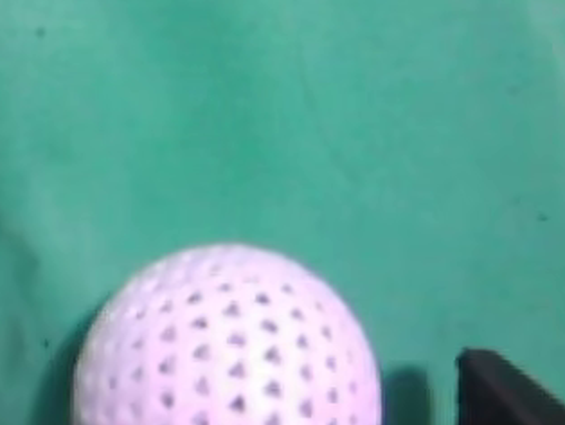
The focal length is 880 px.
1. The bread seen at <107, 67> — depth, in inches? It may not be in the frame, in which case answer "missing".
missing
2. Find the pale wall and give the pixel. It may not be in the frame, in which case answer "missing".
missing
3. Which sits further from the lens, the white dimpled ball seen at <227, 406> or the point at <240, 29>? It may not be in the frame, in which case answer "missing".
The point at <240, 29>
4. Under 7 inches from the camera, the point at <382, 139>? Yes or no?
Yes
